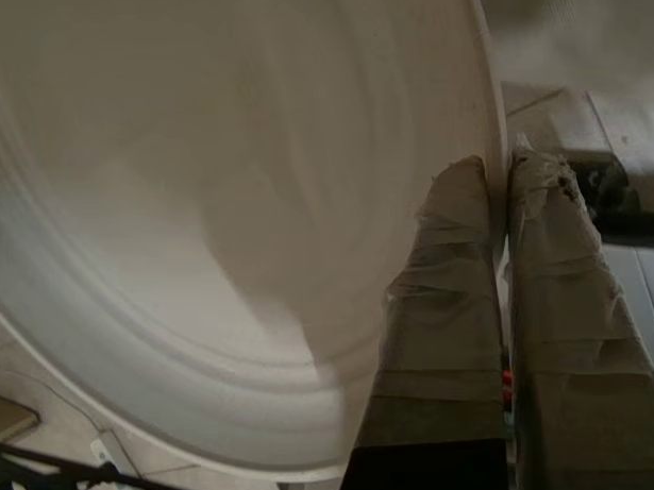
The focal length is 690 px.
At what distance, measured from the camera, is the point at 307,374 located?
0.214 metres

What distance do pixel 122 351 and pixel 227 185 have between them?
0.065m

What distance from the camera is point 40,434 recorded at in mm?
1615

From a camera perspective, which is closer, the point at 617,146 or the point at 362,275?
the point at 362,275

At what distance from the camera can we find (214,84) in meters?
0.205

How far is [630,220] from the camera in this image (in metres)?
0.439

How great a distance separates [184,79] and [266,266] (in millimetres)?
61

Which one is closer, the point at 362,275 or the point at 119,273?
the point at 362,275

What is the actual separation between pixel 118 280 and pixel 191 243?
1.12 inches

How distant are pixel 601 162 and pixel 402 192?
501 mm

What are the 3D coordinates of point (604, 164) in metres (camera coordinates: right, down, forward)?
(0.261, -0.076, 0.603)

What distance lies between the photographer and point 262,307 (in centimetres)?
22.1

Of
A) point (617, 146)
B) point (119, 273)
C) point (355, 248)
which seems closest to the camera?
point (355, 248)

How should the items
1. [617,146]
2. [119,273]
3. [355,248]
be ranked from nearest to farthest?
[355,248], [119,273], [617,146]

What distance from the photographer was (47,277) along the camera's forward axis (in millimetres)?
235

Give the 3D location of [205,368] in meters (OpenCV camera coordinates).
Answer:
(-0.037, 0.039, 0.229)

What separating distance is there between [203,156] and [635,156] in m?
0.516

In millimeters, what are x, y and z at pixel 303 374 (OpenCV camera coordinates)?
(-6, 40, 215)

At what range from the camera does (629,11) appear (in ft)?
0.517

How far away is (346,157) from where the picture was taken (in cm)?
18.7

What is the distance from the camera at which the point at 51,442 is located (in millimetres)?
1599

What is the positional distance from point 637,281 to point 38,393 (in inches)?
56.04
